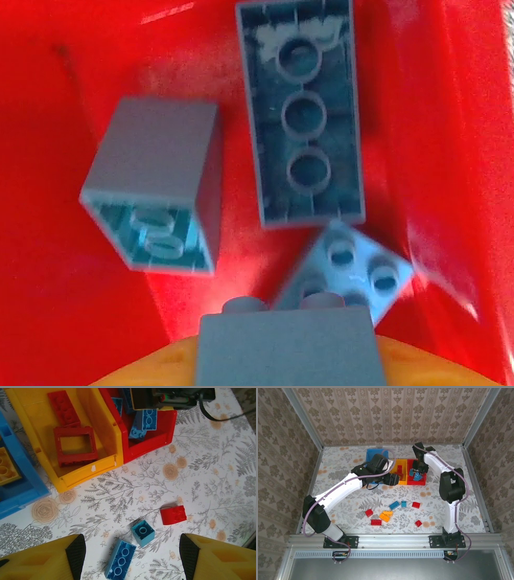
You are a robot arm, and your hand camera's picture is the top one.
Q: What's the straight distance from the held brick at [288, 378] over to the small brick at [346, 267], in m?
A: Roughly 0.063 m in a straight line.
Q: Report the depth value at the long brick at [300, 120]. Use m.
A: Approximately 0.118 m.
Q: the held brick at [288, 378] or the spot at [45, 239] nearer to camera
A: That's the held brick at [288, 378].
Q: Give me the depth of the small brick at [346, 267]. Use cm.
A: The depth is 12.5 cm.
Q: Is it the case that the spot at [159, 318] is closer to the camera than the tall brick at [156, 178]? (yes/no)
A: No
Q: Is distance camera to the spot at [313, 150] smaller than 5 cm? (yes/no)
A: No
